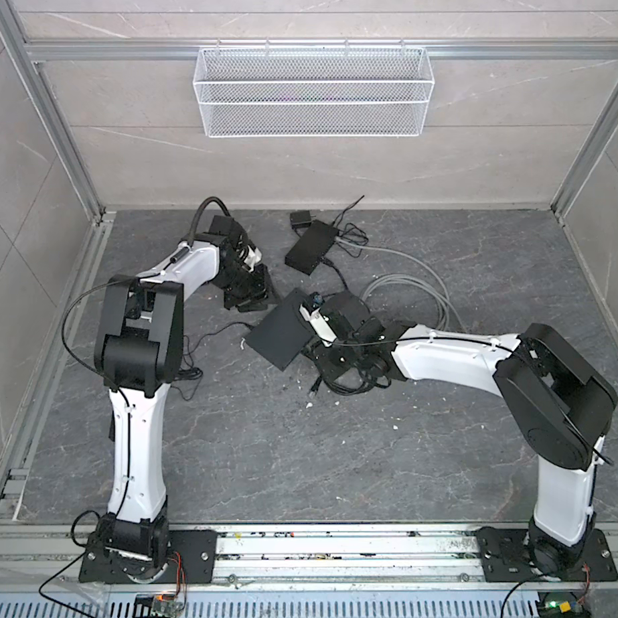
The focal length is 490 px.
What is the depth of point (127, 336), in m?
0.600
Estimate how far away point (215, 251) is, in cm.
77.7
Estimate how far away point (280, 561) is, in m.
0.756
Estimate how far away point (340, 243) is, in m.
1.159
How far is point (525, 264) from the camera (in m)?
1.130
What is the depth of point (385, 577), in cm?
74.0
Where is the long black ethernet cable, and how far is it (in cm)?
(323, 258), 112.3 cm
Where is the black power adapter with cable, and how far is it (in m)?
(300, 219), 1.200 m
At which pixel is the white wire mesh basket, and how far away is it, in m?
(234, 100), 0.959 m
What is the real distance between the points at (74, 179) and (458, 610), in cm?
113.5
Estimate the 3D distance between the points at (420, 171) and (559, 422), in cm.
79.4
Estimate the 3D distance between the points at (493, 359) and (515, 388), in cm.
4.7
